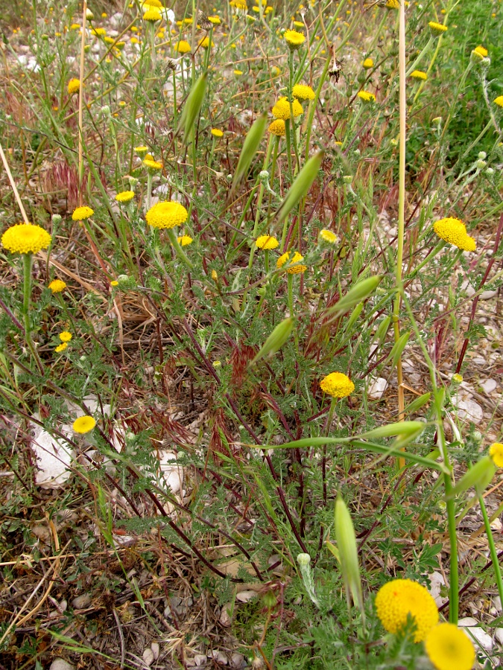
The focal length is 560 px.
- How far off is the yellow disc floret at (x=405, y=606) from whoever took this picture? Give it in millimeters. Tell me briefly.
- Approximately 126 mm.
